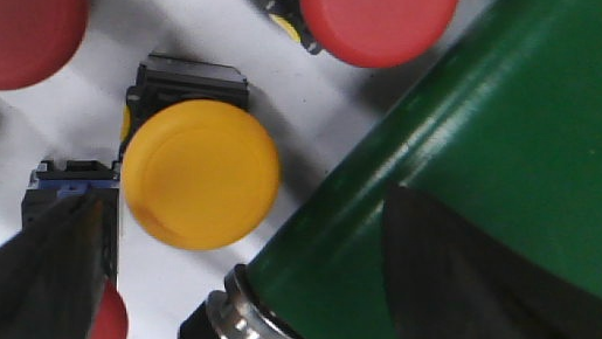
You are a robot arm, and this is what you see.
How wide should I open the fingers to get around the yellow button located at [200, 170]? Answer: 3.8 cm
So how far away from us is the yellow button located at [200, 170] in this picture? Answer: 13.7 cm
